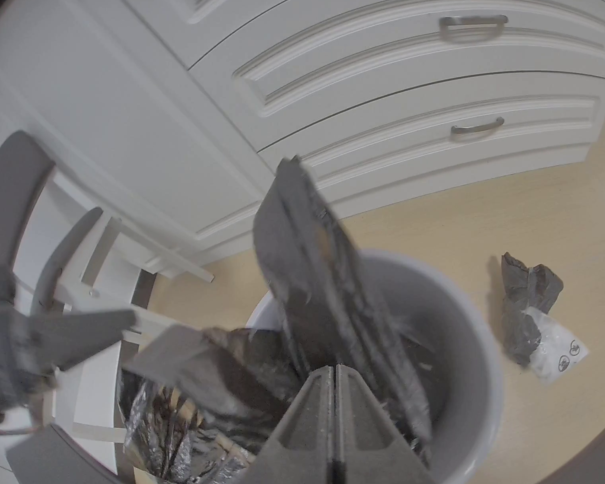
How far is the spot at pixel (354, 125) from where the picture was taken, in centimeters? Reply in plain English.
Seen from the camera, the spot at pixel (354, 125) lies at a depth of 31.6 cm.
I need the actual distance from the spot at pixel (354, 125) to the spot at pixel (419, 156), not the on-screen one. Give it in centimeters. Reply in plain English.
The estimated distance from the spot at pixel (419, 156) to the spot at pixel (354, 125) is 14.5 cm.
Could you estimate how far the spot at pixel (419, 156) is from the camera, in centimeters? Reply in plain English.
Measured from the camera, the spot at pixel (419, 156) is 34.6 cm away.
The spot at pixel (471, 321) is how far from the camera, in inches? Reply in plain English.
Relative to the camera, the spot at pixel (471, 321) sits at a depth of 4.1 in.
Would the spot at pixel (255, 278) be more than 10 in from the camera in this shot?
yes
